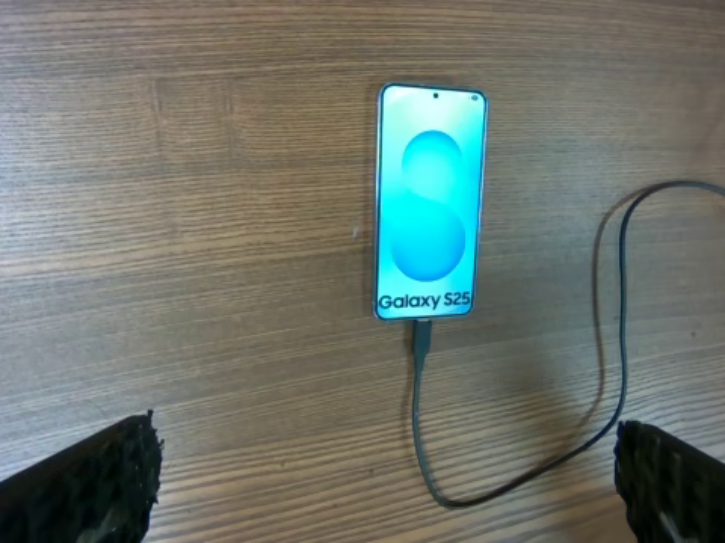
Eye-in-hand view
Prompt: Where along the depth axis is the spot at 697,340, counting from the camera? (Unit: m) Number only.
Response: 0.403

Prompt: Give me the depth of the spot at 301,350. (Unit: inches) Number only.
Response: 12.4

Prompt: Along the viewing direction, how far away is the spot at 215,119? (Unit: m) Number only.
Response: 0.275

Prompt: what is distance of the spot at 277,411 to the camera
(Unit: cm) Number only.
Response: 32.0

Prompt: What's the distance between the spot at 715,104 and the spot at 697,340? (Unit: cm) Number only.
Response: 19.5

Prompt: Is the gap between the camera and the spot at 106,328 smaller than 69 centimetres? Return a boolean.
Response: True

